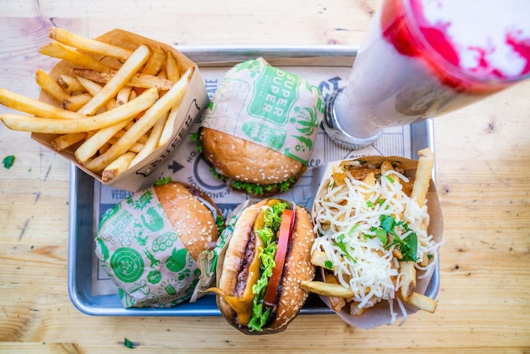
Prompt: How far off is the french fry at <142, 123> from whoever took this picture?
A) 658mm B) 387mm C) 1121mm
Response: B)

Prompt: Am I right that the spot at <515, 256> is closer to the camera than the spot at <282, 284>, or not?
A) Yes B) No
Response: B)

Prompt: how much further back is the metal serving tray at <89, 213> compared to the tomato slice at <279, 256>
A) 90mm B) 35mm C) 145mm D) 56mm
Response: A)

